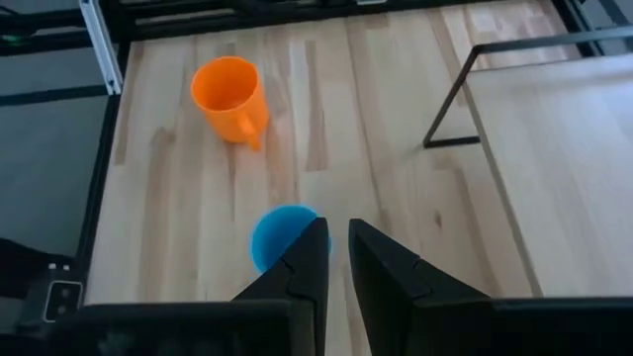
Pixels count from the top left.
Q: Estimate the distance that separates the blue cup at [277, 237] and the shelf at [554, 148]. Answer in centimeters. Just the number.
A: 28
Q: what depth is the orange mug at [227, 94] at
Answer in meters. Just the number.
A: 0.45
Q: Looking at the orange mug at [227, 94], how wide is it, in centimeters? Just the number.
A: 8
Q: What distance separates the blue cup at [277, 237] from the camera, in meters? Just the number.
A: 0.37
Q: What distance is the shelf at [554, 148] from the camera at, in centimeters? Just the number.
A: 28
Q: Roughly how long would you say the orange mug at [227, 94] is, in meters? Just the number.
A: 0.11
